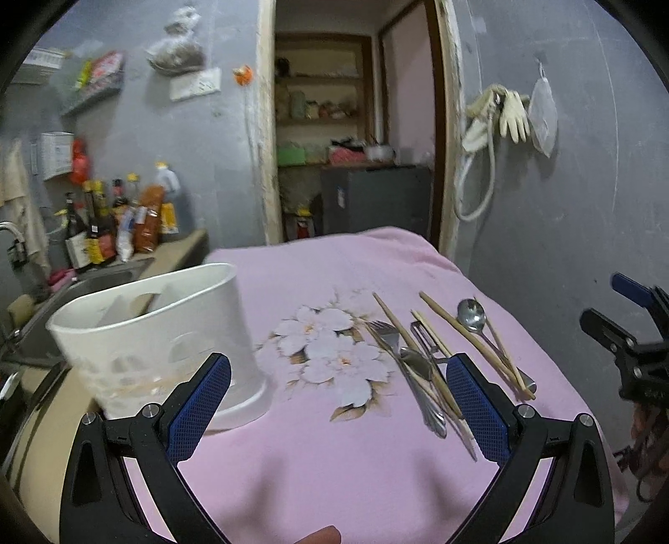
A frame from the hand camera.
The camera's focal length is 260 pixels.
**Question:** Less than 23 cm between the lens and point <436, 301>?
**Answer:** no

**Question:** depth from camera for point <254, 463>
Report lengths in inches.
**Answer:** 6 in

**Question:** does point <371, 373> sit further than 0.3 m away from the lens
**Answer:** no

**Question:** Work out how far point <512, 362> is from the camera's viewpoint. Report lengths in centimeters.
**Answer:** 22 cm

